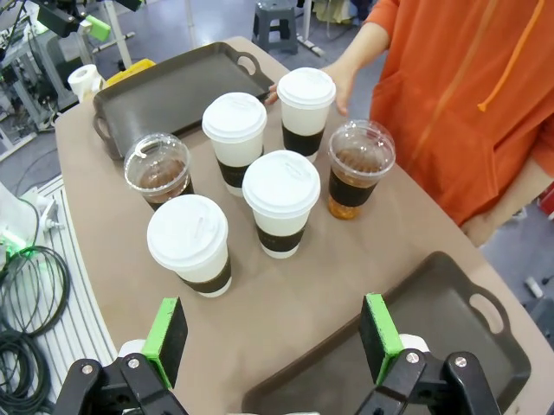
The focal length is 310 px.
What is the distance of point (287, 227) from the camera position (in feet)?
1.240

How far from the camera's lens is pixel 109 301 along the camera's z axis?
0.439 m

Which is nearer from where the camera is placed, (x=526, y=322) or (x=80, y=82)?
(x=526, y=322)

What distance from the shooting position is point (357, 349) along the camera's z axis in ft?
1.338

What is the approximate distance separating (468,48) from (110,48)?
125.40 inches

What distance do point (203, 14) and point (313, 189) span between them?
3.364 m

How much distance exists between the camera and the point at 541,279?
1.353 m

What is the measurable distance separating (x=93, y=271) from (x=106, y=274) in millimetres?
30

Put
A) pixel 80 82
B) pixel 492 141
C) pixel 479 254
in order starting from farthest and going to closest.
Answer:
pixel 80 82, pixel 479 254, pixel 492 141

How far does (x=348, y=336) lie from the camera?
0.413m

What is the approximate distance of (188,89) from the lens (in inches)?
27.20

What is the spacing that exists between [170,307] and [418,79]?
56.3 centimetres

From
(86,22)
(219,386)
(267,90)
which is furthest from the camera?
(267,90)

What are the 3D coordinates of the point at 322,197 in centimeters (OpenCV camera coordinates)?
(7.7, -3.2, 53.9)

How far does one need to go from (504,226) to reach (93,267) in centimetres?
198.4

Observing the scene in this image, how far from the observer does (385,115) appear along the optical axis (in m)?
0.619

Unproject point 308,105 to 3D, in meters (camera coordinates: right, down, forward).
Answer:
(0.040, -0.145, 0.390)

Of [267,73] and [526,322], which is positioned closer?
[526,322]

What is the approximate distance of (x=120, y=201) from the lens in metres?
0.535

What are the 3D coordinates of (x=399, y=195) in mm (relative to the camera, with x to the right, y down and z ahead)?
(223, -37, 544)

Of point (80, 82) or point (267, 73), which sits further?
point (80, 82)

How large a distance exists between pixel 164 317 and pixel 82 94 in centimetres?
194.7

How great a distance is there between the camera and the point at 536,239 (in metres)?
1.487
